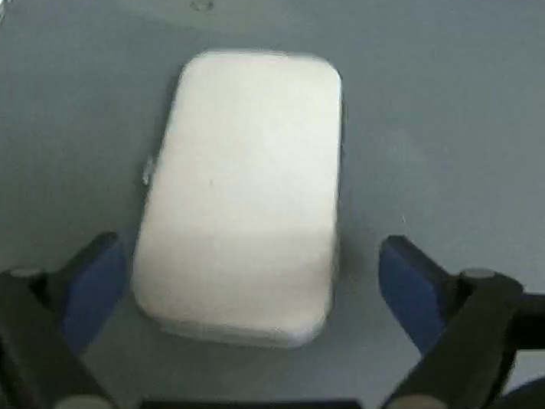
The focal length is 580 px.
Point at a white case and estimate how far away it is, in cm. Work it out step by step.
Pixel: (247, 192)
Edge pixels: (147, 188), (337, 205)
Size in pixels = √((337 - 147)² + (205 - 188)²) = 191 px
Real size ≈ 6.2 cm
Distance = focal length × real size / size in pixels = 580 × 6.2 / 191 = 18.8 cm
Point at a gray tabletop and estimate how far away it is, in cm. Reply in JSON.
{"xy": [507, 85], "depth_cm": 24.2}
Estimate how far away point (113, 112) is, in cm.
23.4
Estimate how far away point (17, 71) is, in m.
0.249
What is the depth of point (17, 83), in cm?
24.4
